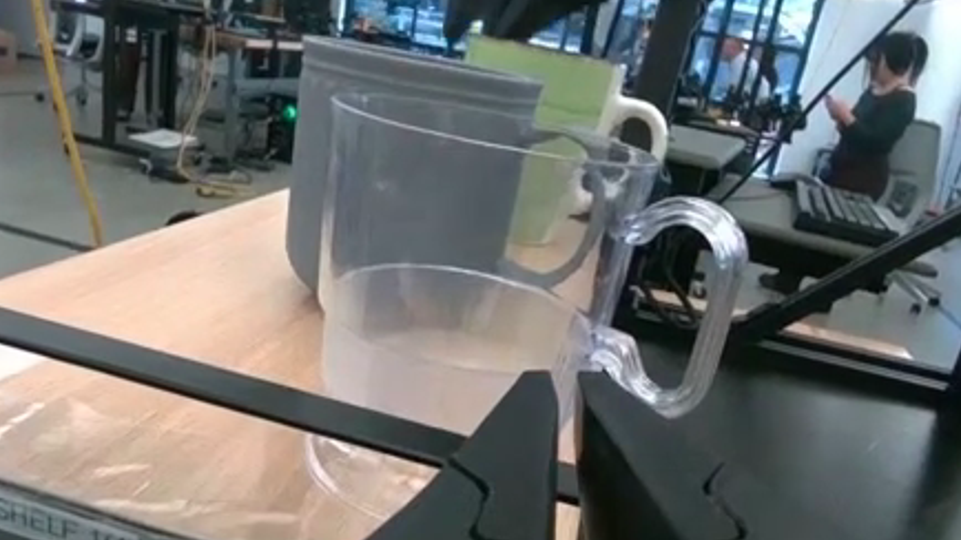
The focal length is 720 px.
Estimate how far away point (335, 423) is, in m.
0.13
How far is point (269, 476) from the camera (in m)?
0.16
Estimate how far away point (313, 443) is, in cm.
17.8
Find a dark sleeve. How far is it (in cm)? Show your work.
Pixel: (882, 113)
Opposite edges: (858, 104), (902, 134)
Size in pixels = √((902 − 858)² + (134 − 104)²) = 53 px
Actual size ≈ 25.2 cm
Depth = focal length × actual size / size in pixels = 720 × 25.2 / 53 = 342.3 cm
